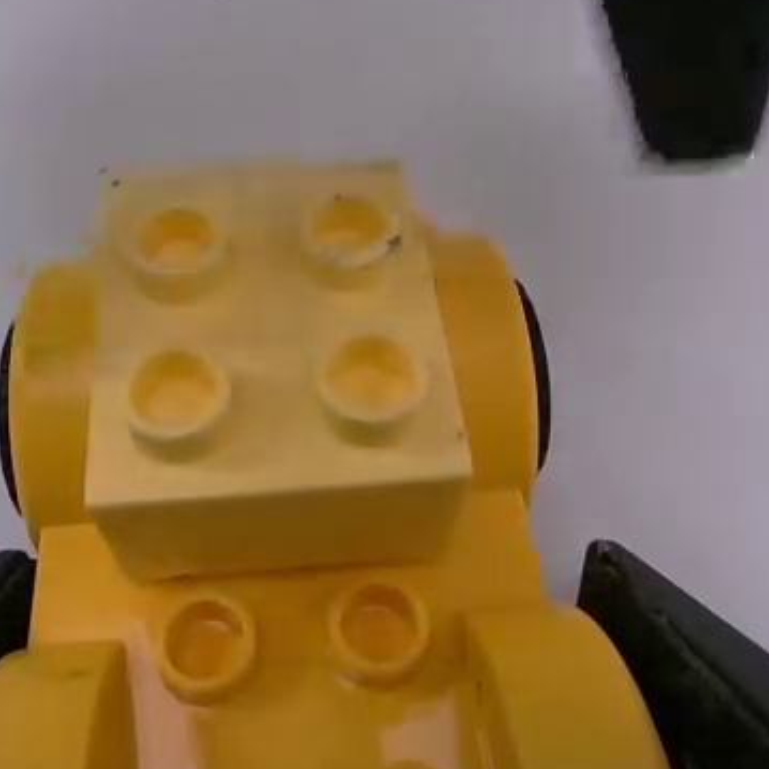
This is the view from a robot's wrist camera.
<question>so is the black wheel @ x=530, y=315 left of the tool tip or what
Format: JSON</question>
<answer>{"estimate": false}</answer>
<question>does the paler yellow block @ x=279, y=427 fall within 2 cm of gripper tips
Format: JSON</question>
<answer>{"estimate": false}</answer>
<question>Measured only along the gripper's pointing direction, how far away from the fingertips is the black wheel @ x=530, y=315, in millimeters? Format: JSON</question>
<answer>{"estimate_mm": 15}</answer>
